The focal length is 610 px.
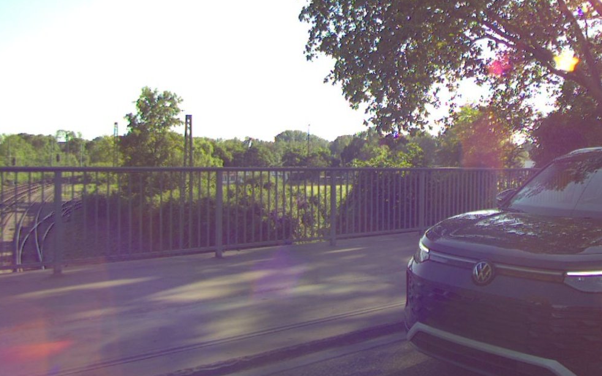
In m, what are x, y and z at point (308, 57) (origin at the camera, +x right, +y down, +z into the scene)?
(0.22, -3.47, 16.69)

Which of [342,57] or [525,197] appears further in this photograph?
[342,57]

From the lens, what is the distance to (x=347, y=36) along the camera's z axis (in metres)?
17.0

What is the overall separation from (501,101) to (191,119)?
22066 millimetres

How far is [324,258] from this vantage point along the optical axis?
27.1 feet

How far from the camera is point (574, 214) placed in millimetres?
4167

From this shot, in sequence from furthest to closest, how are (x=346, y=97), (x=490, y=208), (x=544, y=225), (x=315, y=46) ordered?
(x=315, y=46) → (x=346, y=97) → (x=490, y=208) → (x=544, y=225)

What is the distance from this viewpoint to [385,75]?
1556 centimetres

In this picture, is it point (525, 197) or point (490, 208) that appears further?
point (525, 197)

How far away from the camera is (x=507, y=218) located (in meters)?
4.32

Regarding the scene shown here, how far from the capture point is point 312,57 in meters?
16.7

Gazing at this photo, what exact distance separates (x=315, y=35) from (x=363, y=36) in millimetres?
1557

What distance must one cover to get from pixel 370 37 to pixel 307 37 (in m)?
1.90

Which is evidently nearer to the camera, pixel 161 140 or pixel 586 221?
pixel 586 221

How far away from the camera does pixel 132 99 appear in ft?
205

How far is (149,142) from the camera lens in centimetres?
6097

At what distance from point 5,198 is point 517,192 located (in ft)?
17.3

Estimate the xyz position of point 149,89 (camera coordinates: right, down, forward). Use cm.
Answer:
(-1478, -934, 6062)

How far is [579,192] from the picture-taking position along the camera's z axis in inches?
225

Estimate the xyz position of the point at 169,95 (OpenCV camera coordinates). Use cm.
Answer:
(-1322, -914, 6251)

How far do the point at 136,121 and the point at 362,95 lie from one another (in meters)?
48.1

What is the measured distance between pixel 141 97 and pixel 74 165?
55.4 m

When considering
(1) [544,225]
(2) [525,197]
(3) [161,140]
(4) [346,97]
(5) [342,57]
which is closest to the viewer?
(1) [544,225]
